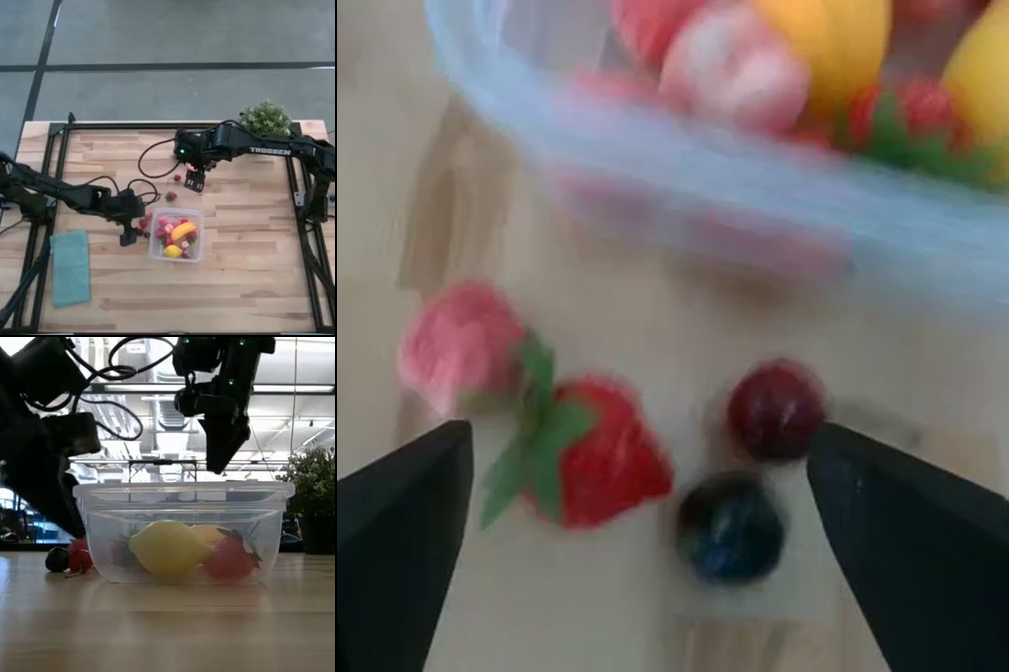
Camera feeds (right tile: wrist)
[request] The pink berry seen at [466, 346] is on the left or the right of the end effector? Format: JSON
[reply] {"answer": "left"}
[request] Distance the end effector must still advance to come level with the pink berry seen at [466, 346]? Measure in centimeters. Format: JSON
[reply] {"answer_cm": 2.0}
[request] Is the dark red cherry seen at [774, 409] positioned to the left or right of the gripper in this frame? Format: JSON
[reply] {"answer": "right"}
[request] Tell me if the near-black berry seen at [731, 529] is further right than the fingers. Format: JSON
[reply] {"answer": true}
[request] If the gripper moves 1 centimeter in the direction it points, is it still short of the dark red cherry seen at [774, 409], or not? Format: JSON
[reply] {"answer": true}
